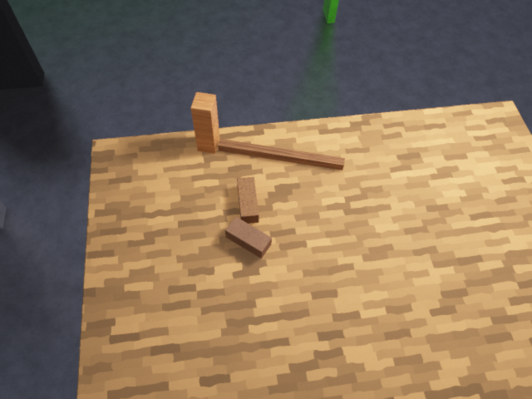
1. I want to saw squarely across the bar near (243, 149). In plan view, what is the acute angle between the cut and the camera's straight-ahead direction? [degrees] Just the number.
10
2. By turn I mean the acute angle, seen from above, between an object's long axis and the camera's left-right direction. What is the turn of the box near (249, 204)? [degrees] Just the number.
83
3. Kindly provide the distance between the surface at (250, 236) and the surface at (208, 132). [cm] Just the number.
25.0
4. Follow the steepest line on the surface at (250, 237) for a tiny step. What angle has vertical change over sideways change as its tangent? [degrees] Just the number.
0
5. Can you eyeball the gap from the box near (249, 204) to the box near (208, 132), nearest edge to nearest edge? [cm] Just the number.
10.2
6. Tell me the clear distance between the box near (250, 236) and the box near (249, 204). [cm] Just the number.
0.5
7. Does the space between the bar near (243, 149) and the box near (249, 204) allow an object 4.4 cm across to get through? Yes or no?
yes
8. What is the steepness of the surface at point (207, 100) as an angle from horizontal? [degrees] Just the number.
0
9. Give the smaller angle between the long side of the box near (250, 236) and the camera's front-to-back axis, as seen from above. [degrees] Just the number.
60
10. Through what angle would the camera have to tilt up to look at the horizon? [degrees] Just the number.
59
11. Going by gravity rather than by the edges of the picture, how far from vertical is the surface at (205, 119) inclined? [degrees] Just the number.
0
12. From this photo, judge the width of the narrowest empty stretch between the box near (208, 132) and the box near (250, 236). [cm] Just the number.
18.8
